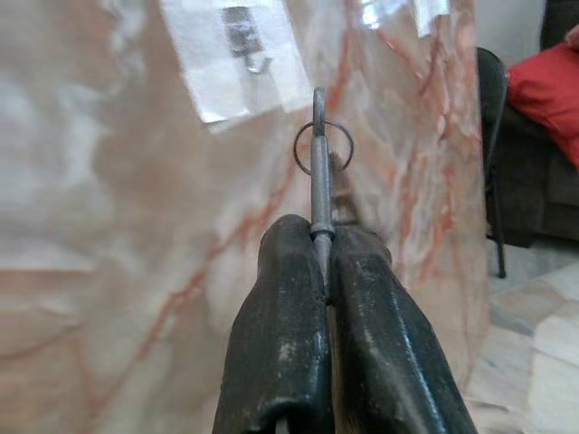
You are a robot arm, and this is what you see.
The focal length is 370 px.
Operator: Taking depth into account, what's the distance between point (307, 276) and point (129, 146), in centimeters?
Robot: 13.3 cm
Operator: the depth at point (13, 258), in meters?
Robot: 0.136 m
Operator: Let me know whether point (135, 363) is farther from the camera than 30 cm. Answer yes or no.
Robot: no
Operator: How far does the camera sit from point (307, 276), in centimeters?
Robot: 6.7 cm
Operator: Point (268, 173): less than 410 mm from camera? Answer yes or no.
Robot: yes
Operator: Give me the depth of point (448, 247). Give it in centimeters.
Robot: 52.2 cm
